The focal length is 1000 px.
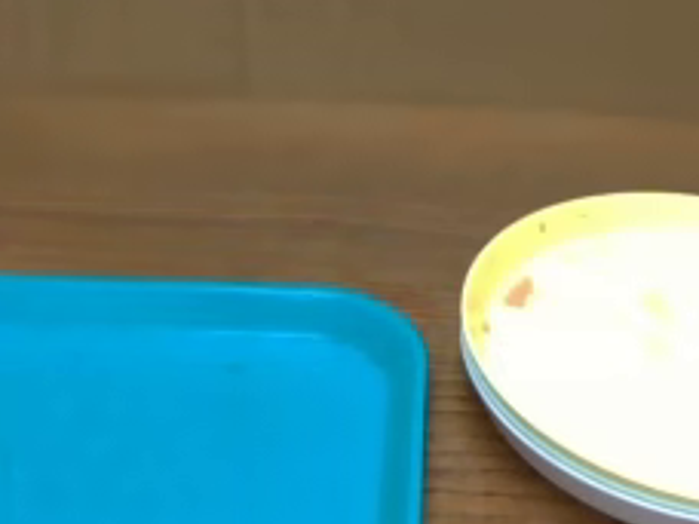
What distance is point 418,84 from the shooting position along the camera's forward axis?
633 mm

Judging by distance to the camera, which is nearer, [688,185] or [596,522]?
[596,522]

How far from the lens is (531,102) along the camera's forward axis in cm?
62.6

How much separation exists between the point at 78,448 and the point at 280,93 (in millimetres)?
332

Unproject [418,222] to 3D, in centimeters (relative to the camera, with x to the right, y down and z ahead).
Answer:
(3.6, -2.1, 50.3)

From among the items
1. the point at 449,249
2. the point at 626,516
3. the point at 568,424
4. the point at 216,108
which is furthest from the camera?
the point at 216,108

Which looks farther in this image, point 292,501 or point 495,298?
point 495,298

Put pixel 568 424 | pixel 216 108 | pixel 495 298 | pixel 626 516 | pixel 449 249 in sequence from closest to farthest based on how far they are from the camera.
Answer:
pixel 626 516, pixel 568 424, pixel 495 298, pixel 449 249, pixel 216 108

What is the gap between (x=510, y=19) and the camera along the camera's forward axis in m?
0.601

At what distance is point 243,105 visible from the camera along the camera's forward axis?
2.073 ft

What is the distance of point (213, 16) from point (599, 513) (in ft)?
1.364

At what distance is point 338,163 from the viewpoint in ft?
1.844

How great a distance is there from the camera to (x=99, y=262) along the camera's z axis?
48.0cm

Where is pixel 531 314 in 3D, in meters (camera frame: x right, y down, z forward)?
(0.076, 0.021, 0.415)

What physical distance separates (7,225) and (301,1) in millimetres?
229

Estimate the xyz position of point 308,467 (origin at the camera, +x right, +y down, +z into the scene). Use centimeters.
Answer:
(-1.3, 7.0, 35.8)

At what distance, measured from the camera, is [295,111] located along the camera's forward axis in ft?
2.038

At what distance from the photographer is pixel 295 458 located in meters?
0.363

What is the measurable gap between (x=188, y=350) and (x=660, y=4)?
0.359 m

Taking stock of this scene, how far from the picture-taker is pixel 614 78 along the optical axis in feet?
1.999

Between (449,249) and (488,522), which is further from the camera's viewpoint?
(449,249)

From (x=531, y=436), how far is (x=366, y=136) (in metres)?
0.283

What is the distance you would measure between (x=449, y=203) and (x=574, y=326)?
126mm
